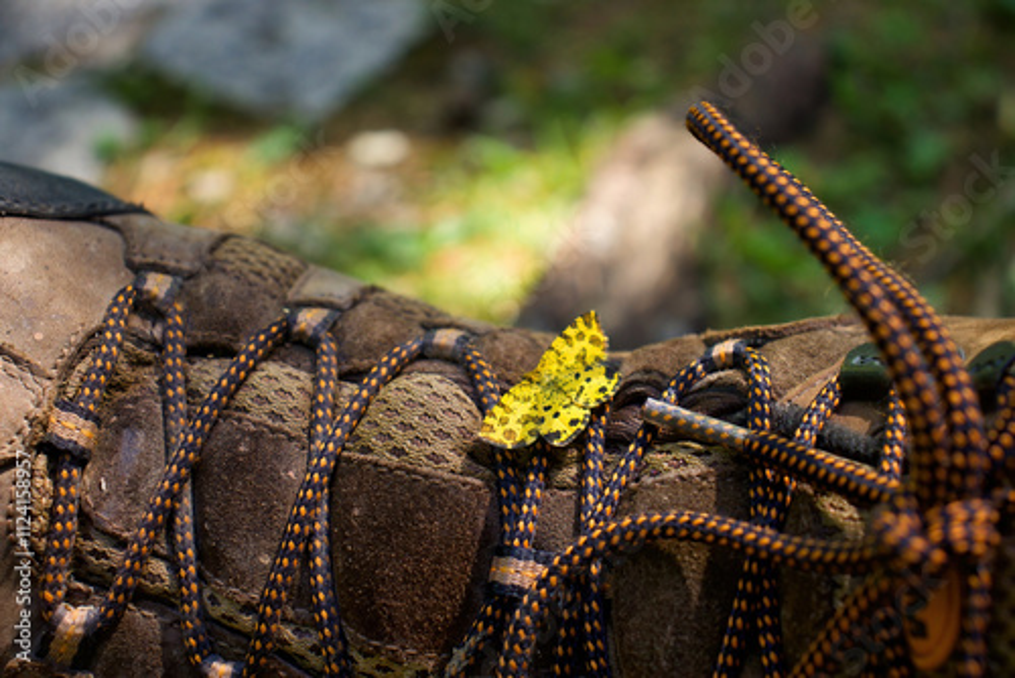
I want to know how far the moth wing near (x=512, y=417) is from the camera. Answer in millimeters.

204 millimeters

